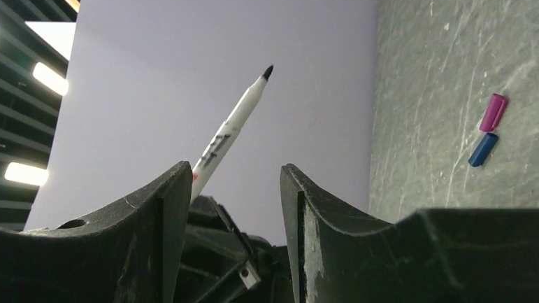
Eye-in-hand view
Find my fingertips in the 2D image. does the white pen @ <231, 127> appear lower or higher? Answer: Higher.
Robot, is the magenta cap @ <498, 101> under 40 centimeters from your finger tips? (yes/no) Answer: Yes.
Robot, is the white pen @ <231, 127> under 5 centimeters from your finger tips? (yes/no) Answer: Yes.
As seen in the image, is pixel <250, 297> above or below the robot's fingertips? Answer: Below.
